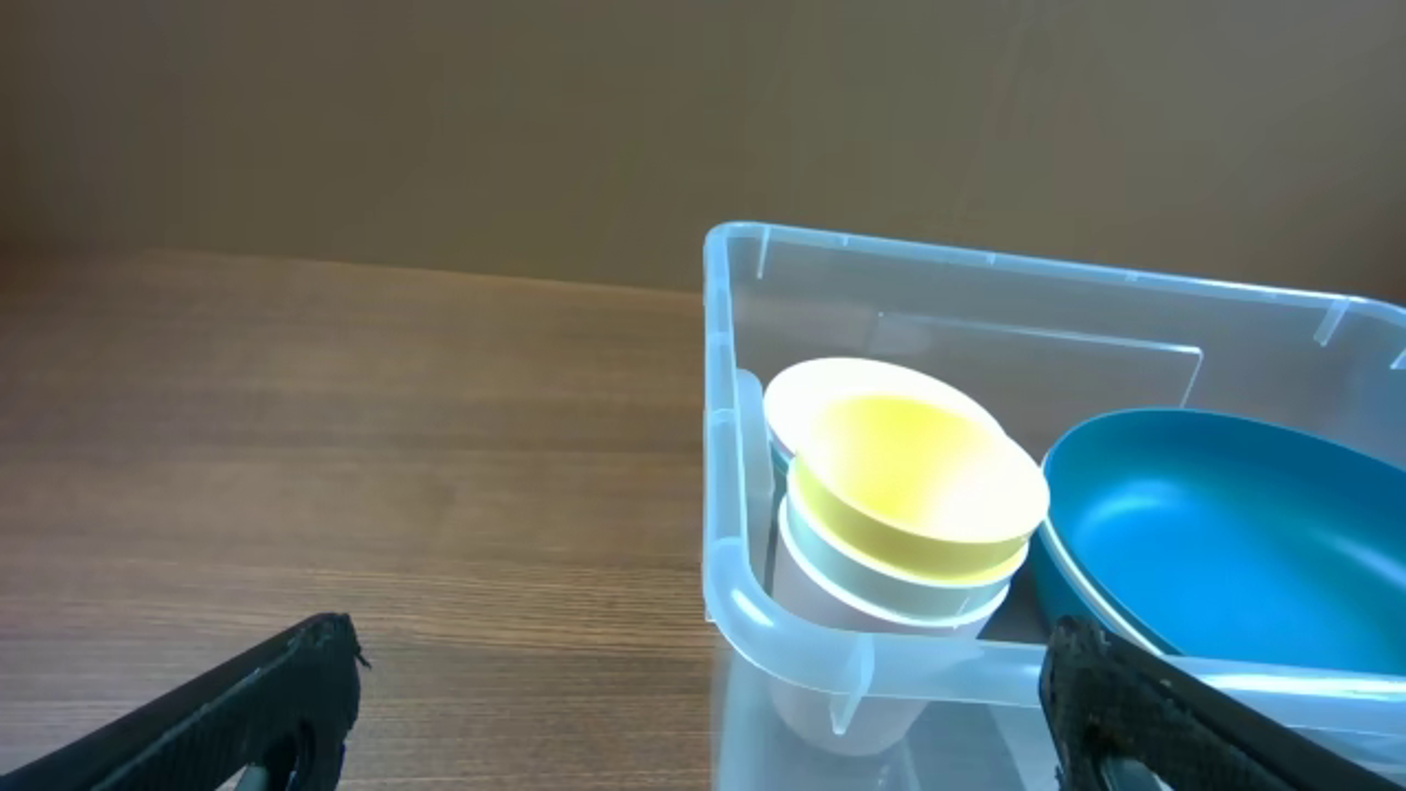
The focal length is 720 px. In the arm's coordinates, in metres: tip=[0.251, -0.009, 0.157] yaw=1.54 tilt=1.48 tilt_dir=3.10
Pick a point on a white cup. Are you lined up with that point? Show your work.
White cup: at (860, 587)
Where the gripper would land if it went straight down: below the picture
Error right in the picture ≈ 0.054 m
Error up in the picture ≈ 0.083 m
Picture right, in the arm's axes = (cos(yaw), sin(yaw)) = (cos(1.54), sin(1.54)) = (0.031, 1.000)
Picture up, in the arm's axes = (-sin(yaw), cos(yaw)) = (-1.000, 0.031)
Move = error right × picture right + error up × picture up = 0.054 × (0.031, 1.000) + 0.083 × (-1.000, 0.031) = (-0.081, 0.057) m
New position = tip + move = (0.251, -0.009) + (-0.081, 0.057) = (0.170, 0.048) m
Length of the move = √((-0.081)² + 0.057²) = 0.099 m
Lined up (within 0.02 m)? 0.099 ≥ 0.02, so no
